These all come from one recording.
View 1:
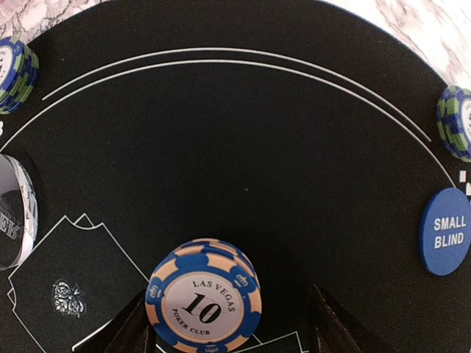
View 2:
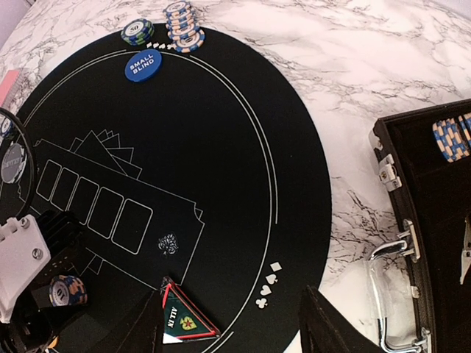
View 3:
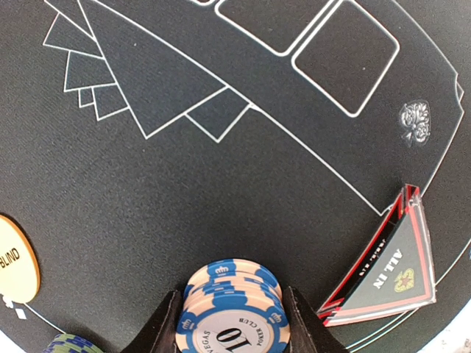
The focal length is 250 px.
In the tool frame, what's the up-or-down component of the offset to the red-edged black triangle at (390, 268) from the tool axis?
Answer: Estimate: 1.5 cm up.
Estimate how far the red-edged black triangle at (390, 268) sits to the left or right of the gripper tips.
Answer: My estimate is 6.6 cm right.
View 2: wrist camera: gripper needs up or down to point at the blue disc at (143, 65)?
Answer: Up, toward the blue disc at (143, 65).
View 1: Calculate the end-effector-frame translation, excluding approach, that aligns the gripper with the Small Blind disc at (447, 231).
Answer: Jog 11.6 cm right and 1.7 cm up.
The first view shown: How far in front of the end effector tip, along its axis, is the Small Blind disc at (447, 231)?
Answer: 1.4 cm in the pointing direction.
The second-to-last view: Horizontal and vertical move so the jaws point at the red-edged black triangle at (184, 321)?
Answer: Move 3.9 cm left and 10.7 cm down to align with the red-edged black triangle at (184, 321).
